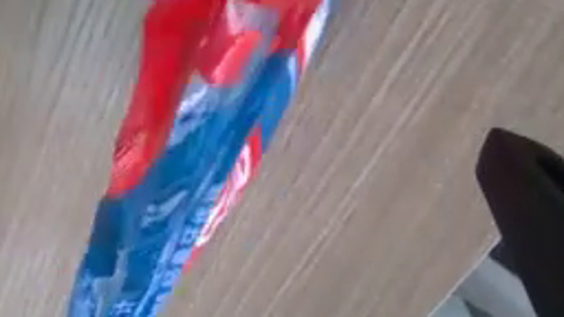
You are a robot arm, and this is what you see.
Estimate, in the real 3D scene, the distance from the point at x=95, y=155 to the point at x=470, y=97.
A) 6.5 in
B) 1.6 in
C) 3.2 in
D) 0.8 in
A
Given 20 in, is the point at x=95, y=155 nearer the camera than that?
A) Yes
B) No
A
I want to know how far the point at x=128, y=47 is from the camera.
A) 8.3 in
B) 11.8 in
B
Can you tell how far the point at x=470, y=97 is from the camera?
A) 6.3 in
B) 11.5 in
B
Roughly how far is the point at x=91, y=73 from the point at x=128, y=47 in the actual scene?
A) 0.2 in
B) 0.9 in
C) 0.4 in
B
